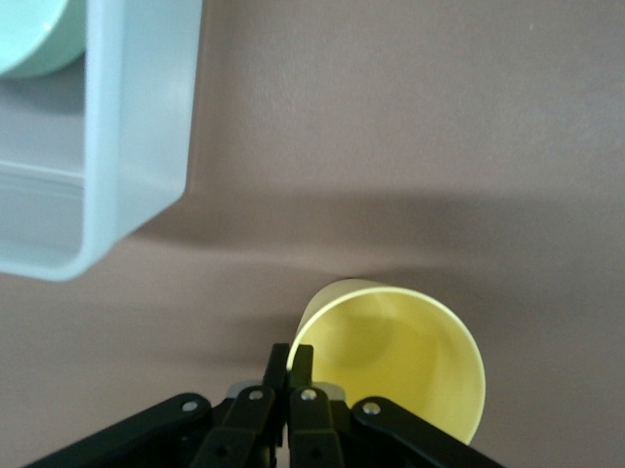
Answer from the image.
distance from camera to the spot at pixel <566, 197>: 204 millimetres
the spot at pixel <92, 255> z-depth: 110 millimetres
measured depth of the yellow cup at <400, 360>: 207 millimetres
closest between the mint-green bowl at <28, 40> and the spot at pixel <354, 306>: the mint-green bowl at <28, 40>
